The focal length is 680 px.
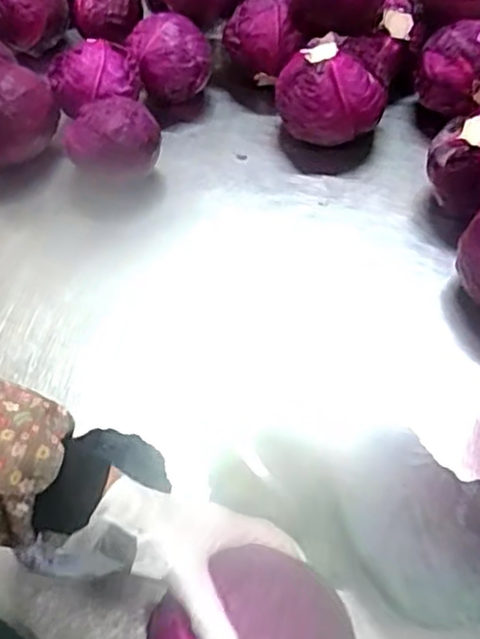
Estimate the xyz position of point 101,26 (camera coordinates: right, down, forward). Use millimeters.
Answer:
(-204, -431, 931)

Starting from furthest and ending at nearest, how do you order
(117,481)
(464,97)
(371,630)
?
(464,97)
(371,630)
(117,481)

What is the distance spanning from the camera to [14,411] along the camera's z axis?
0.44 metres

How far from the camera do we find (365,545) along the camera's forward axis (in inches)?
23.48

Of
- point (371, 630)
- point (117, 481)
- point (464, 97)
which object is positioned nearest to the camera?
point (117, 481)

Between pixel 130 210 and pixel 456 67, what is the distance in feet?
1.44

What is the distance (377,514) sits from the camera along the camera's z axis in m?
0.61

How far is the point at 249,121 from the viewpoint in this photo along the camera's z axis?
2.968 ft

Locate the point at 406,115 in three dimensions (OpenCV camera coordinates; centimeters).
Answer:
(22.9, -28.9, 92.9)

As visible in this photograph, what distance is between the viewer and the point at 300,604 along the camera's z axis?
45.7 cm

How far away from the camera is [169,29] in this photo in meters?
0.84

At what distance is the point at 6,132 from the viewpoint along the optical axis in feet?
2.62

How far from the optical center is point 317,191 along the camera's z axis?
83.2 cm

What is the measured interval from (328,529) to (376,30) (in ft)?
2.03

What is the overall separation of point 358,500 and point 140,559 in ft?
0.81

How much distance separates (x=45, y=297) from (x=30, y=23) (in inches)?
17.44

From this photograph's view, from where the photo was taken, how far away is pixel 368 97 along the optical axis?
31.28 inches

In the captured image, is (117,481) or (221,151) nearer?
(117,481)

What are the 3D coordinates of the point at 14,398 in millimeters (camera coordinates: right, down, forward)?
(-153, 50, 452)

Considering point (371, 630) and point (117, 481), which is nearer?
point (117, 481)

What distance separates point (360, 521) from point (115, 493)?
0.25 meters

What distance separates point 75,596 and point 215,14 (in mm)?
754

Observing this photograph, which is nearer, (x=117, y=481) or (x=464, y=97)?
(x=117, y=481)
